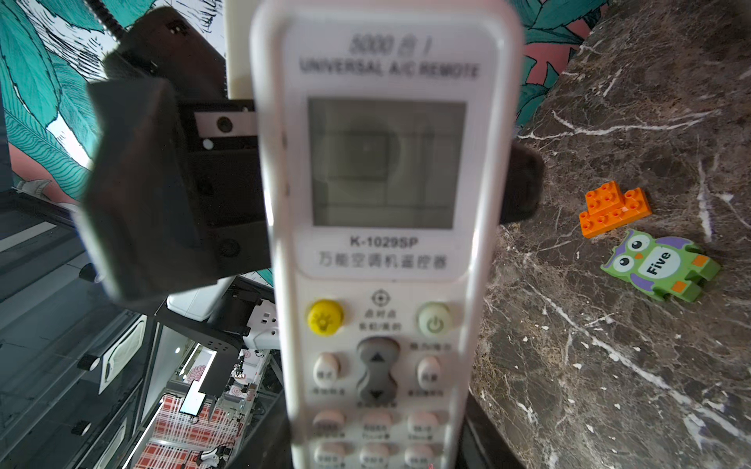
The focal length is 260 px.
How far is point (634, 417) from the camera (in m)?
0.23
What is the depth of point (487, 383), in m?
0.38
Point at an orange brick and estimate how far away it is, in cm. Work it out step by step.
Position in the image: (613, 211)
Endpoints: (602, 185), (619, 227)
Apparent span = √((619 - 602)² + (227 - 185)²) = 45 px
Physical span ≈ 5.1 cm
Depth = focal length · physical span / apparent span = 260 · 5.1 / 45 = 29.5 cm
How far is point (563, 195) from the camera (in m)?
0.39
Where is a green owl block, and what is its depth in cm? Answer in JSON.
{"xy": [658, 266], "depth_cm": 24.6}
